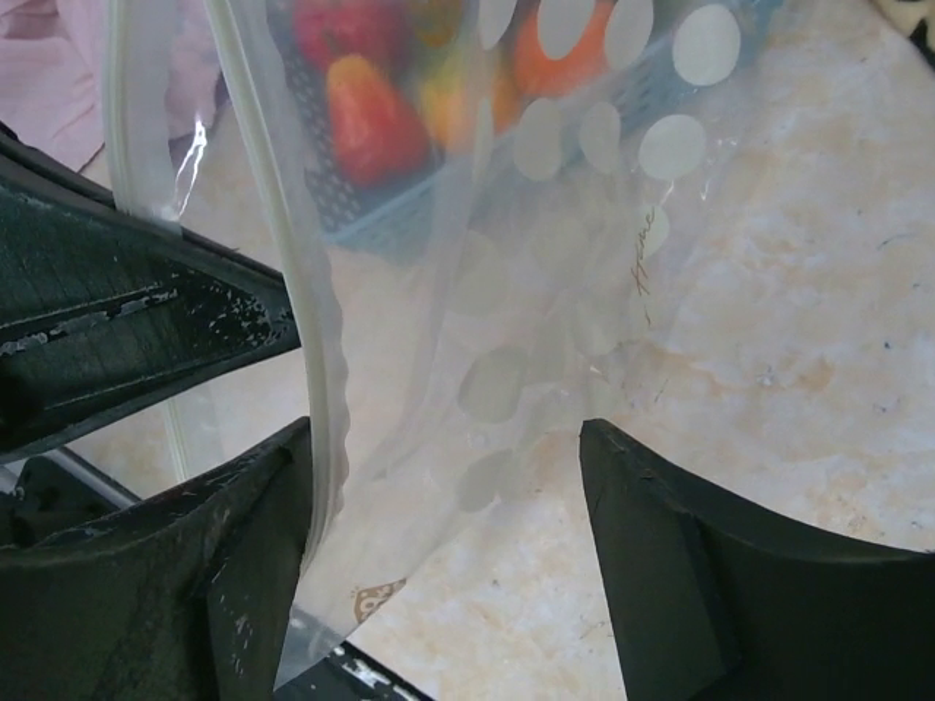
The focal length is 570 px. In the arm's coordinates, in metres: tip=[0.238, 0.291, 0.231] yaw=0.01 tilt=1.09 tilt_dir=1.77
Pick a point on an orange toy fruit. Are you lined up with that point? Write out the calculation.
Orange toy fruit: at (541, 76)
Going straight down, the gripper lands at: (577, 451)
Gap right in the picture ~ -0.009 m
Gap up in the picture ~ 0.226 m
Picture right, in the arm's axes = (cos(yaw), sin(yaw)) = (cos(0.01), sin(0.01)) = (1.000, 0.010)
Picture up, in the arm's axes = (-sin(yaw), cos(yaw)) = (-0.010, 1.000)
Move = gap right * picture right + gap up * picture up = -0.009 * (1.000, 0.010) + 0.226 * (-0.010, 1.000) = (-0.011, 0.226) m
New position = tip + move = (0.238, 0.291) + (-0.011, 0.226) = (0.227, 0.517) m
Length of the move = sqrt((-0.011)**2 + 0.226**2) = 0.226 m
Lined up (within 0.02 m)? 0.226 >= 0.02, so no
